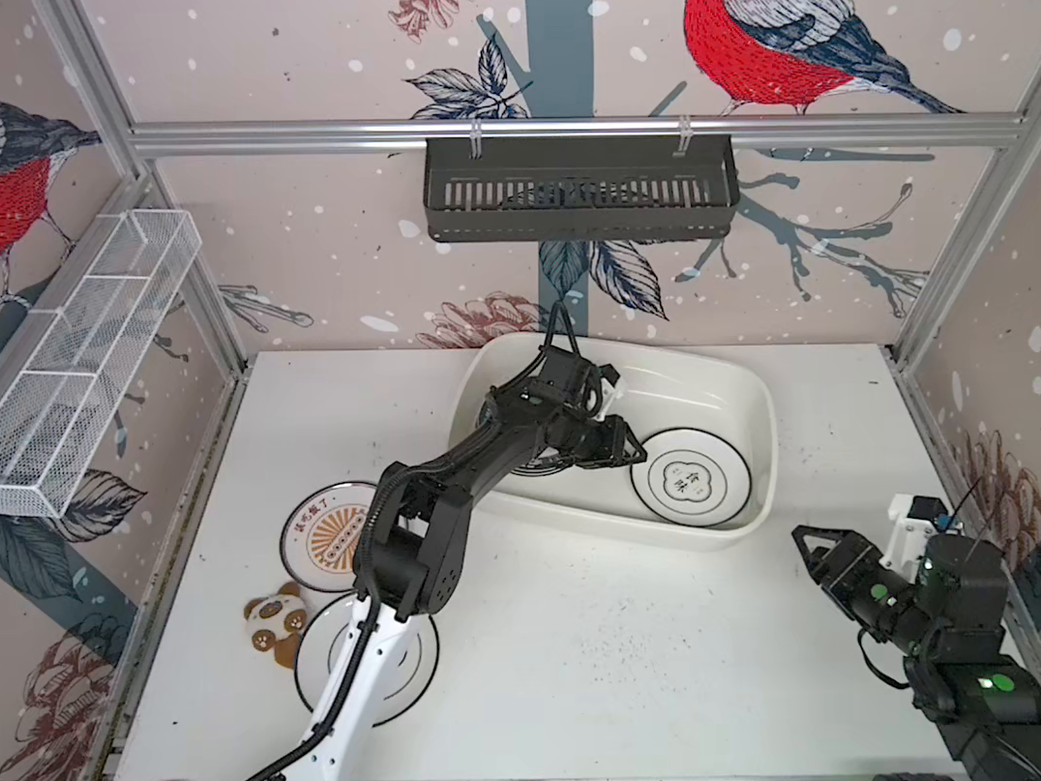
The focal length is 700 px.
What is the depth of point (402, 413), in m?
1.17
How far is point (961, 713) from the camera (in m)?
0.56
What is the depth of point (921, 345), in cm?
122.3
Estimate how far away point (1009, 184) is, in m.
0.99
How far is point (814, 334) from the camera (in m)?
1.24
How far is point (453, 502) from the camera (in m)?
0.66
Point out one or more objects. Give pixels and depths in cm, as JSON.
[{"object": "white plastic bin", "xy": [657, 380], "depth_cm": 114.8}]
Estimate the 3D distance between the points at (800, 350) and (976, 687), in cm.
77.1
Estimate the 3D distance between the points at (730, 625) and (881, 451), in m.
0.40
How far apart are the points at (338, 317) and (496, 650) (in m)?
0.64
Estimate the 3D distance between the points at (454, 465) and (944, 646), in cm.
46.3
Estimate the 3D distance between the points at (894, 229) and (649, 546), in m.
0.62
